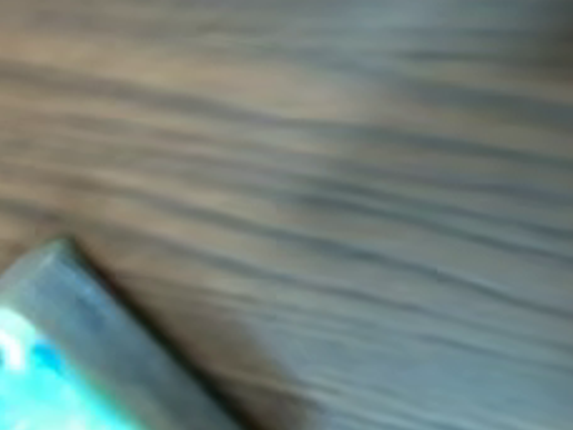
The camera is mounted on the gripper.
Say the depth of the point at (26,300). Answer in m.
0.159 m
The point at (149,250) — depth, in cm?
17.1 cm
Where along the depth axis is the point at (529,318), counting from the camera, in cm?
15.0 cm
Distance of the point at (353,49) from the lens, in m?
0.141 m
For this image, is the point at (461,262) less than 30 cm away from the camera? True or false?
True
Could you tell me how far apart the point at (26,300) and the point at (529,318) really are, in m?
0.096 m
